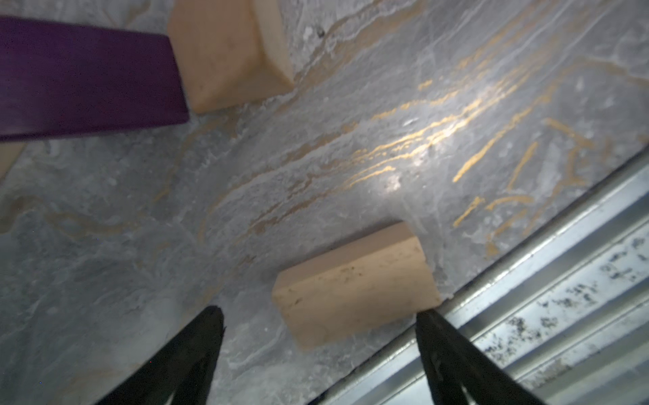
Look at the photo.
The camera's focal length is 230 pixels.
Q1. please estimate depth for point 515,127
Measure in millimeters. Just the number.
A1. 80

Q2. Estimate how far from the lens the plain block located at 355,284 is. Measure in millimeters. Just the number.
A2. 86

Q3. Estimate depth: point 477,342. Measure in millimeters. Just the number.
A3. 102

Q4. What's farther from the viewpoint: point 513,332 or point 89,122?
A4. point 513,332

Q5. Could you check if point 383,23 is closer to the camera than 50 millimetres? Reply YES or NO.
A5. NO

Q6. How distant is point 477,342 from point 378,209 (millimeters)? Just the number.
A6. 75

Q7. How far is point 378,209 from me, looking through this camera (millimeters)? Just the number.
A7. 91

